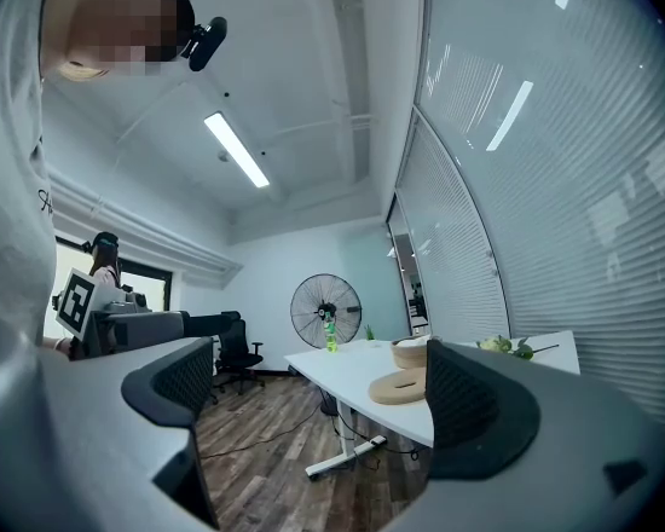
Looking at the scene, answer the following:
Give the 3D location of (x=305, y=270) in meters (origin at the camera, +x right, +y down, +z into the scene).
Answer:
(-0.454, 0.074, 3.037)

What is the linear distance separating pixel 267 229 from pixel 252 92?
7.597 feet

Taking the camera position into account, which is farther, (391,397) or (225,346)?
(225,346)

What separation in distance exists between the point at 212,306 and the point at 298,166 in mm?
2952

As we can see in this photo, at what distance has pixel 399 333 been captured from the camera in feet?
8.693

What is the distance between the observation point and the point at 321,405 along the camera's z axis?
1722mm

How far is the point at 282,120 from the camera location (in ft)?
6.455

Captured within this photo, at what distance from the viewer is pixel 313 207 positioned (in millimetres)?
3336

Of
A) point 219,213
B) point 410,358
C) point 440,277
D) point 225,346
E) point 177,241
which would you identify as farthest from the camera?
point 219,213

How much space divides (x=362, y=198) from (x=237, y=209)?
2619 millimetres

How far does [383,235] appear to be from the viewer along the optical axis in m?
3.003

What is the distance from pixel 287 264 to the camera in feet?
10.190

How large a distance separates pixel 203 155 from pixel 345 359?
10.187 feet

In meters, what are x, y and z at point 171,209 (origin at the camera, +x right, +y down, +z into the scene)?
(-2.403, -0.817, 2.053)

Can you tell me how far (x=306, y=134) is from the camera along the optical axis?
7.506ft

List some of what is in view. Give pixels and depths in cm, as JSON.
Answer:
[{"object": "lid", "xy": [399, 389], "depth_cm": 44.0}, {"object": "tub", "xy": [412, 352], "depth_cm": 59.0}]

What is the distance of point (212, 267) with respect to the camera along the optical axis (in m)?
2.956

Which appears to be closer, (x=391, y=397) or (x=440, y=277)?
(x=391, y=397)
